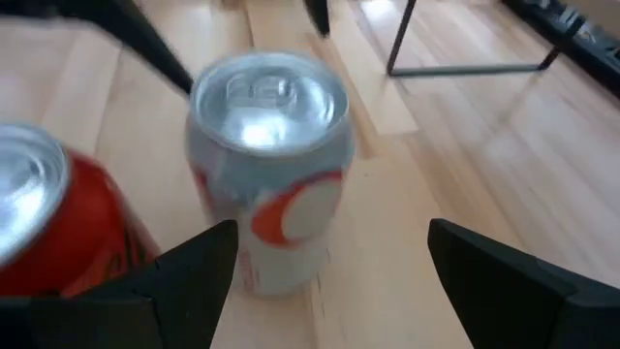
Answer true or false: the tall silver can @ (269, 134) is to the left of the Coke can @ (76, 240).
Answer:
false
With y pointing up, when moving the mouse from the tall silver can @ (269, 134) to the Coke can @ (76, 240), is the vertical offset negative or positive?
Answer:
negative
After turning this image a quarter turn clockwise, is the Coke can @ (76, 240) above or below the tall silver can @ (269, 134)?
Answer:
above
